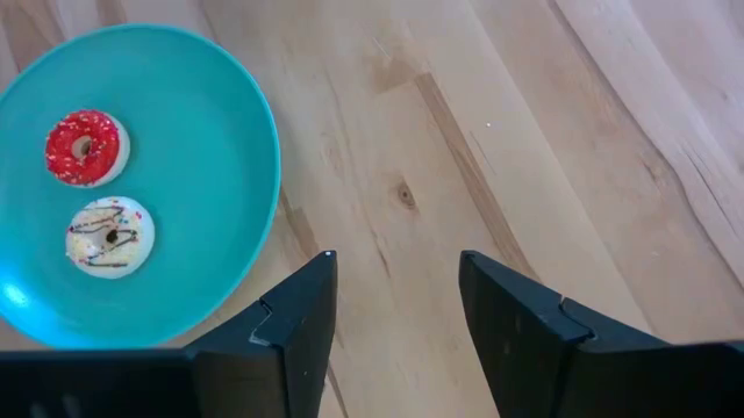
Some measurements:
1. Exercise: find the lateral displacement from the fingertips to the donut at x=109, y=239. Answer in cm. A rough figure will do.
Left 16cm
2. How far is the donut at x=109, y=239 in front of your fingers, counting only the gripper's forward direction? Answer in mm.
102mm
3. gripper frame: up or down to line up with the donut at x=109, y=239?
Down
